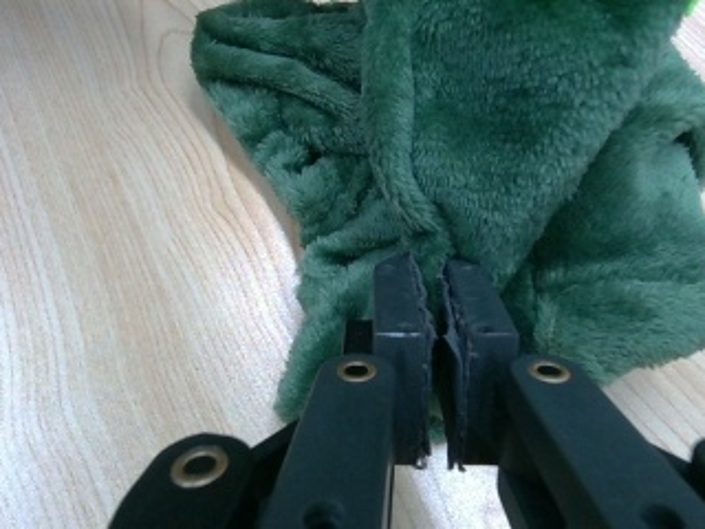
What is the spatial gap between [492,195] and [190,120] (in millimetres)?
112

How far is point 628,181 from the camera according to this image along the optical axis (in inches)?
3.88

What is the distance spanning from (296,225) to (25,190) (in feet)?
0.277

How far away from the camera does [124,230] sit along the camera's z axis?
149 mm

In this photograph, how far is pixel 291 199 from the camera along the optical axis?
0.147m

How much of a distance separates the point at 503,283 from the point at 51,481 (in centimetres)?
11.5

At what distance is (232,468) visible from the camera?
57 mm

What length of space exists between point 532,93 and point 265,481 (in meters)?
0.092

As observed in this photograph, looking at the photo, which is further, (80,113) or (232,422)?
(80,113)

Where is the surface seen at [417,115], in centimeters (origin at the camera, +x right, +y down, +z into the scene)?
(1.3, -3.0, 9.6)

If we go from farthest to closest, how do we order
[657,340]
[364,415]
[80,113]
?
[80,113], [657,340], [364,415]

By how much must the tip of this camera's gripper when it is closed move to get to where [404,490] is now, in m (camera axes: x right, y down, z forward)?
(-0.003, 0.050, 0.007)

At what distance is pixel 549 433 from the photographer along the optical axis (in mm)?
56

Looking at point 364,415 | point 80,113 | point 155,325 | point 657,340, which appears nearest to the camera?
point 364,415

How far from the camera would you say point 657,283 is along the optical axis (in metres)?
0.093

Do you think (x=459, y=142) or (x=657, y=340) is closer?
(x=657, y=340)

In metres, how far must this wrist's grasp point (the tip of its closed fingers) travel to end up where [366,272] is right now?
0.014

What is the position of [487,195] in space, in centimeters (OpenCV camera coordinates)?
(3.2, -1.6, 11.0)

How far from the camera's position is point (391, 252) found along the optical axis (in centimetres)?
11.4

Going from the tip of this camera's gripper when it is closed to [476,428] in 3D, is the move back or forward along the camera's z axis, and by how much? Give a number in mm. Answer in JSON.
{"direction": "back", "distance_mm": 36}

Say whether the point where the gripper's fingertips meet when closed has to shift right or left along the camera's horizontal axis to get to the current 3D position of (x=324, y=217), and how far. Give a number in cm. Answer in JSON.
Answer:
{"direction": "left", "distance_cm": 2.4}

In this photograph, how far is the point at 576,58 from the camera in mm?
98

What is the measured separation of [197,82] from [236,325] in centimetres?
9.6

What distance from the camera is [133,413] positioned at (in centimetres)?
12.6

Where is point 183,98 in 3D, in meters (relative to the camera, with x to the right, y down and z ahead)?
(-0.060, -0.059, 0.174)

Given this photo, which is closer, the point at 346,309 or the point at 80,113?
the point at 346,309

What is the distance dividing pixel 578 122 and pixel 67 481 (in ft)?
0.474
